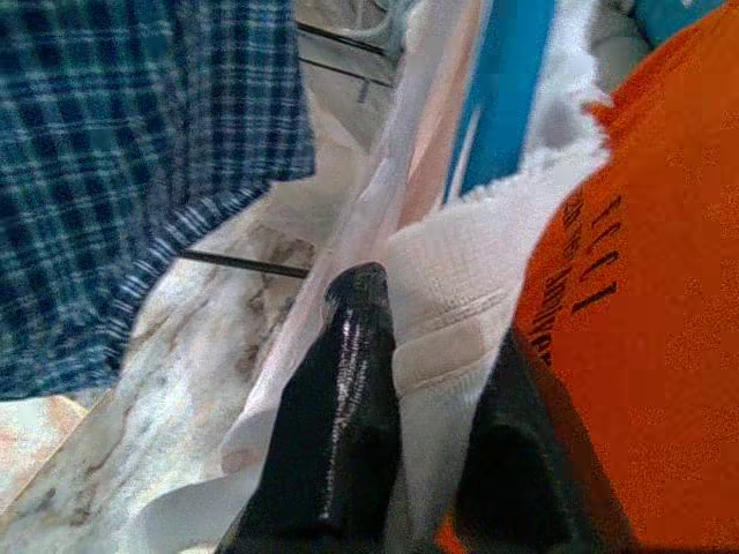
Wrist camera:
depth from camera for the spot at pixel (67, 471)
Around 65.1 centimetres
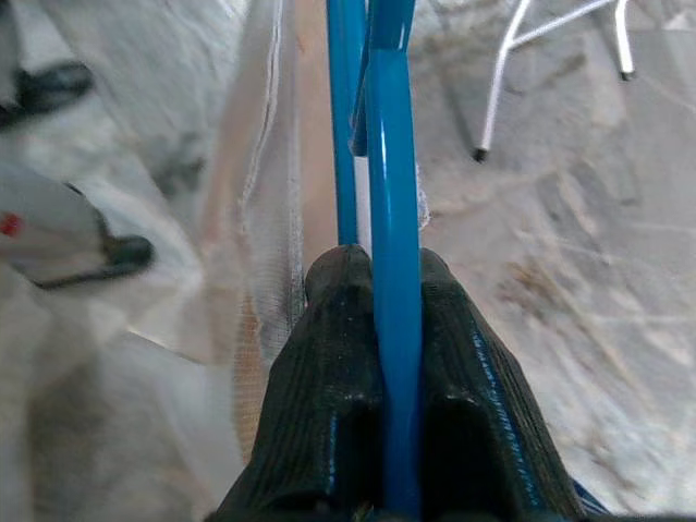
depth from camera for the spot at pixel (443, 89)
Around 99.1 centimetres
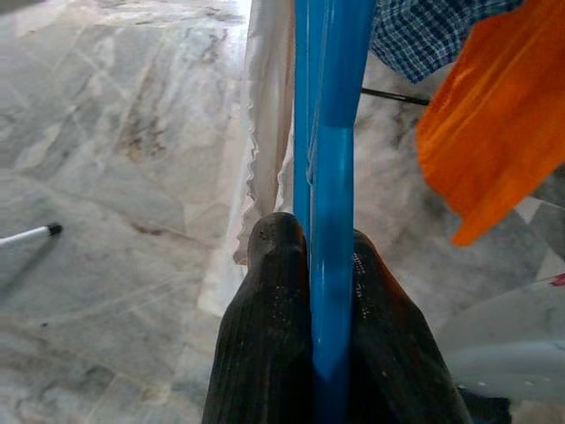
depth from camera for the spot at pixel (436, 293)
Around 78.8 centimetres
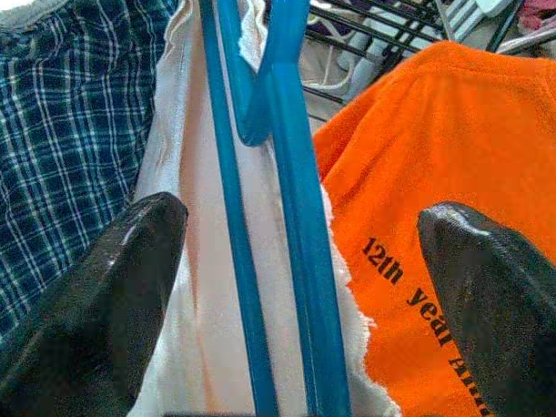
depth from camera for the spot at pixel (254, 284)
Around 14.9 centimetres
